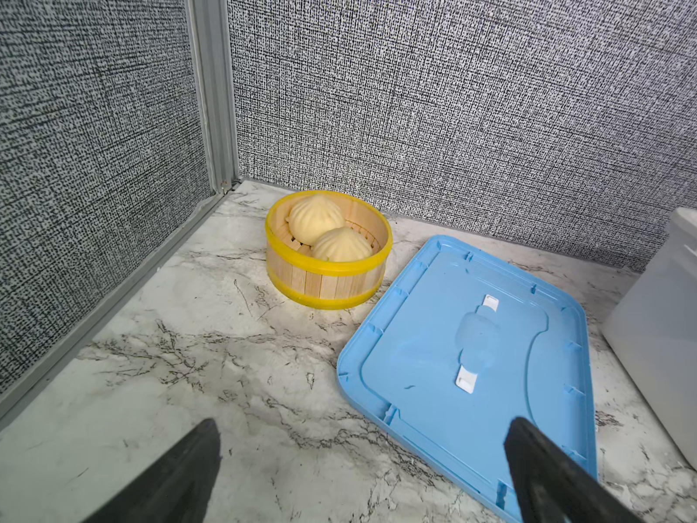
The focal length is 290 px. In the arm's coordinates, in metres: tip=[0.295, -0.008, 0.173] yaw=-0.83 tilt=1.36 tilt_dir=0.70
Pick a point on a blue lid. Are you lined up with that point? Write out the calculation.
Blue lid: pixel (463, 354)
Going straight down, the gripper lands: below the picture
Gap right in the picture ≈ 0.152 m
Gap up in the picture ≈ 0.162 m
Picture right, in the arm's axes = (cos(yaw), sin(yaw)) = (cos(-0.83), sin(-0.83)) = (0.675, -0.738)
Picture up, in the arm's axes = (-sin(yaw), cos(yaw)) = (0.738, 0.675)
Move = gap right · picture right + gap up · picture up = 0.152 · (0.675, -0.738) + 0.162 · (0.738, 0.675) = (0.222, -0.003) m
Target = tip + move = (0.295, -0.008) + (0.222, -0.003) = (0.517, -0.011) m
Length of the move = √(0.222² + (-0.003)²) = 0.222 m
Lined up (within 0.02 m)? 0.222 ≥ 0.02, so no
